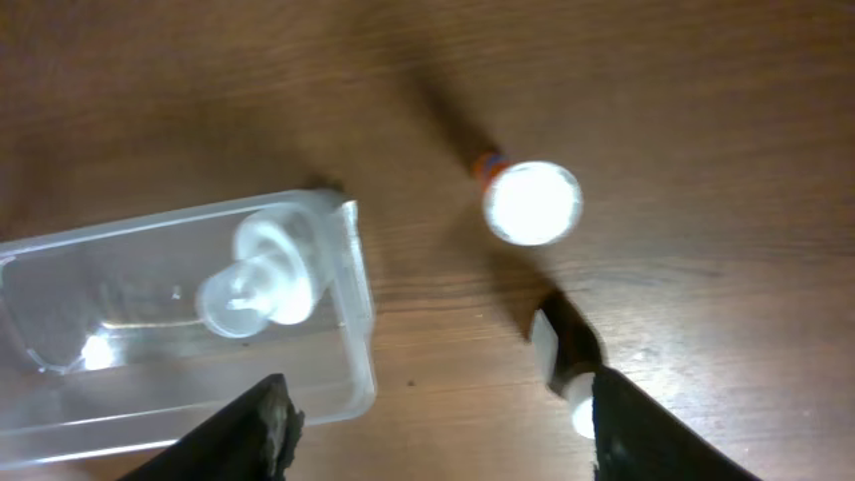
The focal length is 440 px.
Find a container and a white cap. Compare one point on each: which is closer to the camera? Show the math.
Container: at (120, 373), depth ≈ 35.7 cm
White cap: at (532, 198), depth ≈ 17.3 cm
Compare the depths: 17.3 < 35.7
Closer: white cap
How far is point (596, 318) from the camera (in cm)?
33.3
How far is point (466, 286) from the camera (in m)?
0.328
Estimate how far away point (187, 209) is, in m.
0.319
